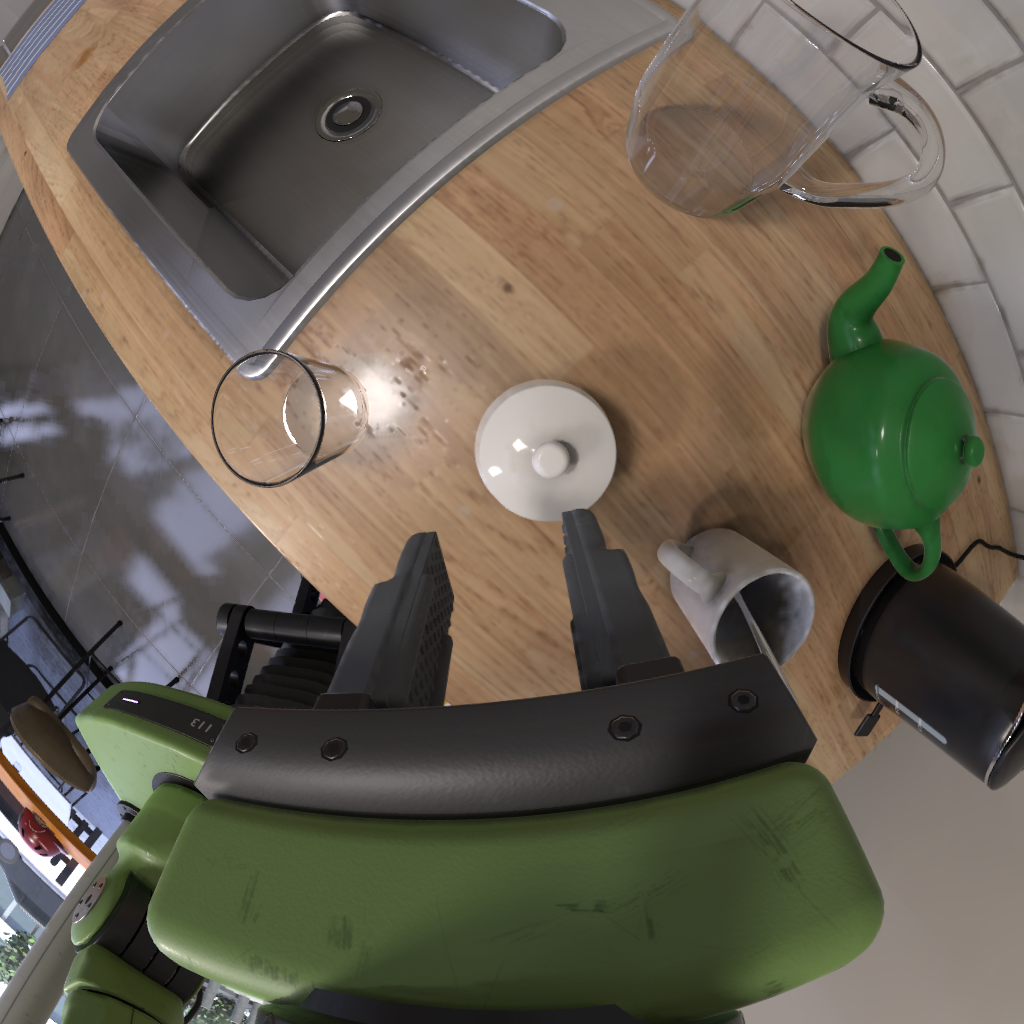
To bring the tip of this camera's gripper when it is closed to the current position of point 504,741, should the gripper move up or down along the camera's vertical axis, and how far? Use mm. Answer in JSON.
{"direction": "down", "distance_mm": 17}

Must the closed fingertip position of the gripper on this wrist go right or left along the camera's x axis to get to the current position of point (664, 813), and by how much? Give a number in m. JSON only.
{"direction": "right", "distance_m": 0.020}

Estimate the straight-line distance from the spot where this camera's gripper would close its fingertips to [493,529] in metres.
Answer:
0.18

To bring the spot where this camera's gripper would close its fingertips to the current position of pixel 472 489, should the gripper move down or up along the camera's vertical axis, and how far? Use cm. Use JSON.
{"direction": "up", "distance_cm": 3.2}

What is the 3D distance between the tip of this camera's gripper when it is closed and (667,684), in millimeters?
96

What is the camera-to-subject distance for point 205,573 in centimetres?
135.1

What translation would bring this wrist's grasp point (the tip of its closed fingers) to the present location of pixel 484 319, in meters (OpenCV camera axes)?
(-0.017, -0.150, 0.141)

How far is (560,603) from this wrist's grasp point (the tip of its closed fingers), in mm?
206

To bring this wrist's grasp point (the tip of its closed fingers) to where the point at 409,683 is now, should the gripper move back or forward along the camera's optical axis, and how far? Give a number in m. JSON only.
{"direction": "back", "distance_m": 0.065}

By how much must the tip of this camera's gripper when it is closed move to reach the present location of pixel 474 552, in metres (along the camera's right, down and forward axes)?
(-0.026, 0.015, 0.185)

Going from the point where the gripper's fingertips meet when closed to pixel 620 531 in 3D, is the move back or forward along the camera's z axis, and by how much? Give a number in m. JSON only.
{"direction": "forward", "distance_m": 0.178}

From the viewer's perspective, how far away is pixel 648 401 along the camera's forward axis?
30.6 centimetres

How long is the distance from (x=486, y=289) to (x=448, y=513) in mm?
165

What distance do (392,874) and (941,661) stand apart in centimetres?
42.1

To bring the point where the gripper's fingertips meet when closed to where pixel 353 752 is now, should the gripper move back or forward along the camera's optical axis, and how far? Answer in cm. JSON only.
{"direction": "back", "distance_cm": 9.5}

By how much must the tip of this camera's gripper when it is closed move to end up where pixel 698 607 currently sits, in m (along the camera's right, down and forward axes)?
(0.124, 0.047, 0.118)

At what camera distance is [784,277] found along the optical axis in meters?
0.28

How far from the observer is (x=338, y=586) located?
0.35m

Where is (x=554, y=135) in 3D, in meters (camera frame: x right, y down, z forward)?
(0.032, -0.284, 0.254)

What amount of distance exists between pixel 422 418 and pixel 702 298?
22.5cm
